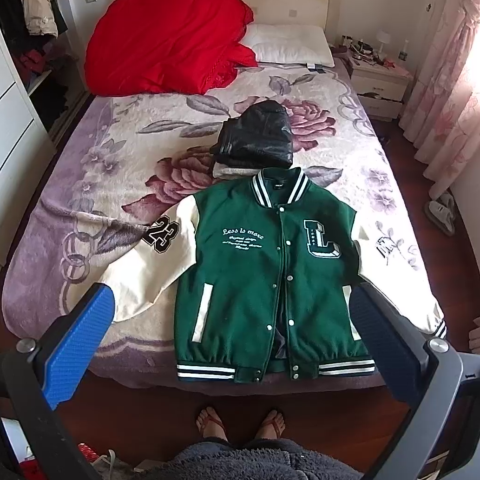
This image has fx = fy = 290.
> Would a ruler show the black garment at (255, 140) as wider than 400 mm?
no
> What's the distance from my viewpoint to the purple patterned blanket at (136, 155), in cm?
Around 104.2 cm.
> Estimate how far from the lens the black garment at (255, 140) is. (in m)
Depth: 0.877 m.
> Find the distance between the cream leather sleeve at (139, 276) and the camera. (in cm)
I'd estimate 73.4 cm.
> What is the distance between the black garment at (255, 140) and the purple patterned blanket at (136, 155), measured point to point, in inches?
It's about 18.3 in.
